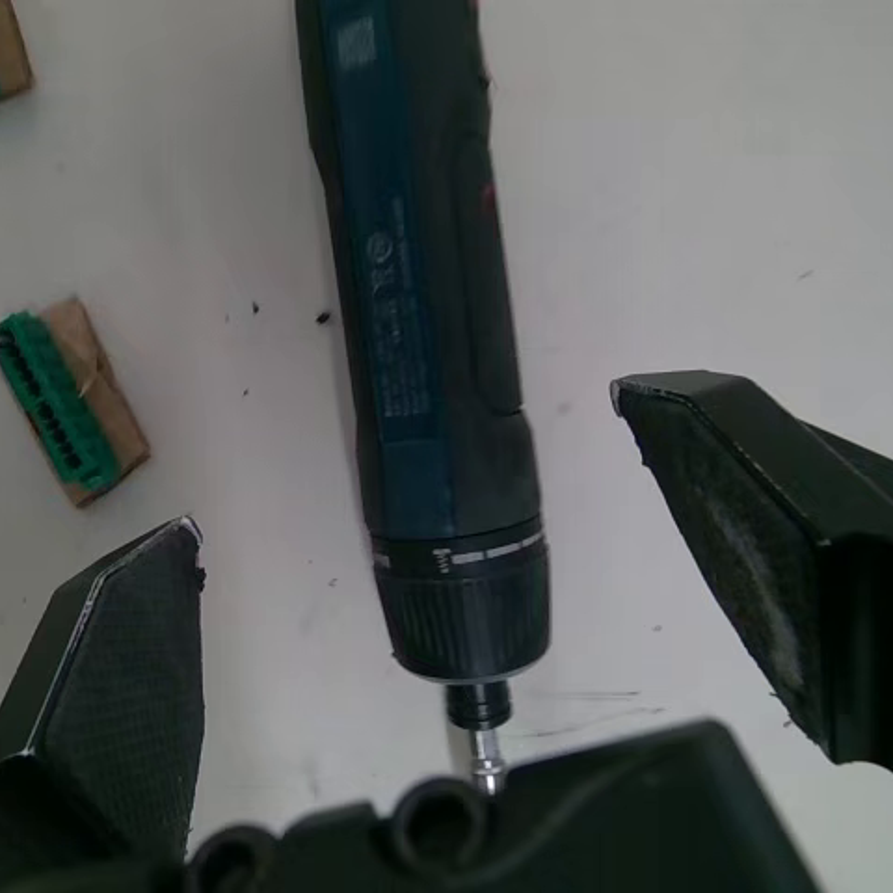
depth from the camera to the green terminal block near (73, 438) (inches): 6.8
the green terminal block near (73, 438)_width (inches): 0.5
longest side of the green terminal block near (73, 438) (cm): 4.5
